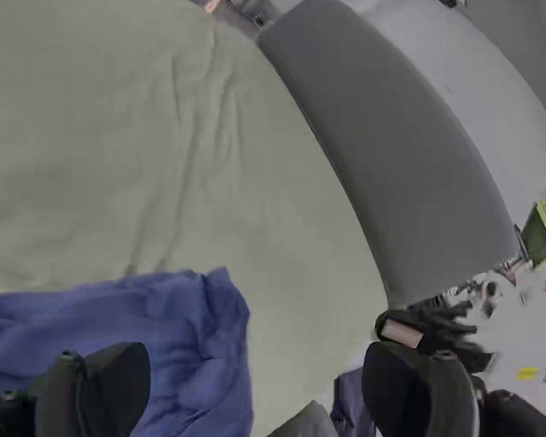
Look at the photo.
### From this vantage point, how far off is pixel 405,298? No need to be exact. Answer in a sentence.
It's 727 mm away.

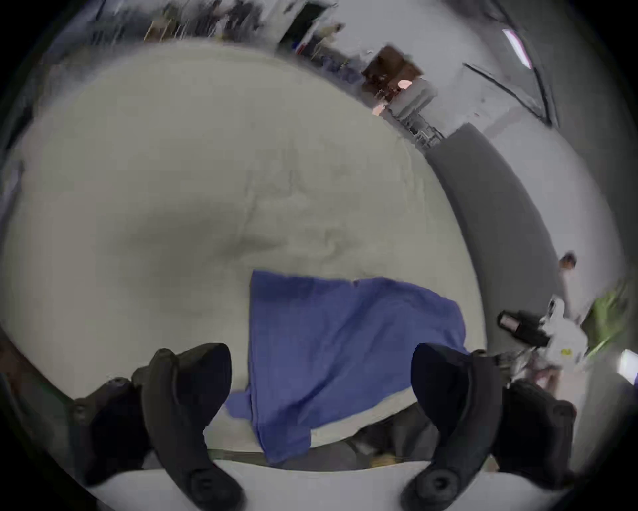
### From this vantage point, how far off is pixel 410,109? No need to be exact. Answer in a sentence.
It's 4443 mm away.

